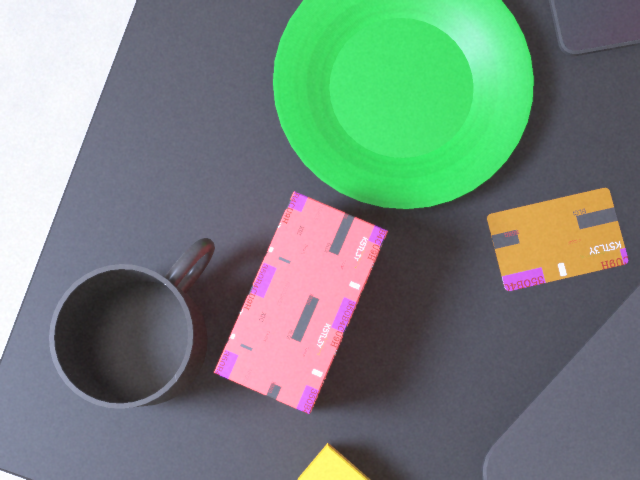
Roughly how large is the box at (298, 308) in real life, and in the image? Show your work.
Actual size ≈ 12.0 cm
Opposite edges: (262, 393), (341, 211)
Size in the image = √((341 - 262)² + (393 - 211)²) = 198 px
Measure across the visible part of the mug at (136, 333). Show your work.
Actual size ≈ 9.7 cm
Opposite edges: (52, 358), (201, 315)
Size in the image = √((201 - 52)² + (358 - 315)²) = 155 px
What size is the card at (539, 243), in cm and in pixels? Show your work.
Actual size ≈ 8.6 cm
Opposite edges: (496, 253), (618, 225)
Size in the image = √((618 - 496)² + (253 - 225)²) = 125 px
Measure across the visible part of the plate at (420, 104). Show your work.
Actual size ≈ 17.2 cm
Opposite edges: (275, 104), (531, 104)
Size in the image = 531 - 275 = 256 px
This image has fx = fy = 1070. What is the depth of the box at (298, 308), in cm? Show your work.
Distance = focal length × actual size / size in the image = 1070 × 12.0 / 198 = 64.8 cm
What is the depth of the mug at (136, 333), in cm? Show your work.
Distance = focal length × actual size / size in the image = 1070 × 9.7 / 155 = 67.0 cm
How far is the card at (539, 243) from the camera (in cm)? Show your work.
Distance = focal length × actual size / size in the image = 1070 × 8.6 / 125 = 73.6 cm
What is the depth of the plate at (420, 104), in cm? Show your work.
Distance = focal length × actual size / size in the image = 1070 × 17.2 / 256 = 71.9 cm
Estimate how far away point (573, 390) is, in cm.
70.4
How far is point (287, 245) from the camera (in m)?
0.651
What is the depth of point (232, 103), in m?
0.742
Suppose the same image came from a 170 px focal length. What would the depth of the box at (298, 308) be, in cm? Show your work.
Distance = focal length × actual size / size in the image = 170 × 12.0 / 198 = 10.3 cm
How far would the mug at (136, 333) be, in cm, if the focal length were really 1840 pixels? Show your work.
Distance = focal length × actual size / size in the image = 1840 × 9.7 / 155 = 115.1 cm
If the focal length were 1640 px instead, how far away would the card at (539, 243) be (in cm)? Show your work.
Distance = focal length × actual size / size in the image = 1640 × 8.6 / 125 = 112.8 cm
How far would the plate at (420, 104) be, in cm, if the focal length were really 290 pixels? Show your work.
Distance = focal length × actual size / size in the image = 290 × 17.2 / 256 = 19.5 cm
